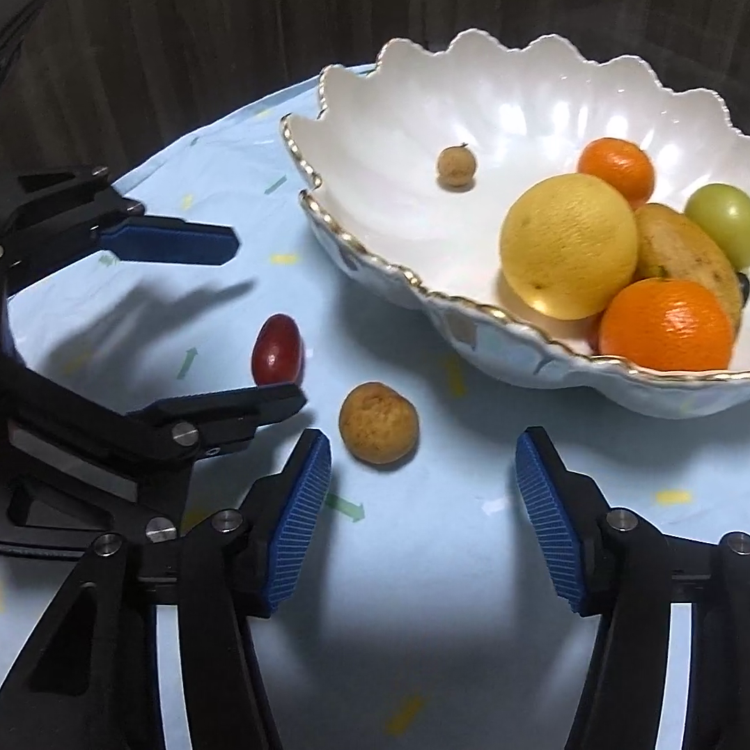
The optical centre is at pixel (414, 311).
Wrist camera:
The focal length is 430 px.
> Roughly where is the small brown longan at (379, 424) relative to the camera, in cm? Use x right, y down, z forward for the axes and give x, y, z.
(-1.3, 3.0, 12.7)
